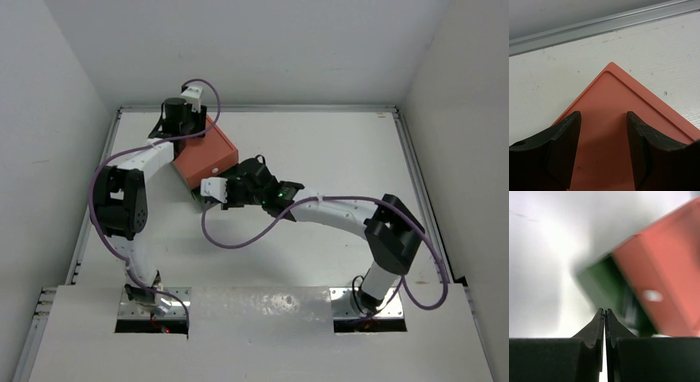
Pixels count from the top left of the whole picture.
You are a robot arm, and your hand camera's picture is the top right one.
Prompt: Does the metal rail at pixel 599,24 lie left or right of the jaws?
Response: left

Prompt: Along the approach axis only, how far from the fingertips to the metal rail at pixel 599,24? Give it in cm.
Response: roughly 27.7 cm

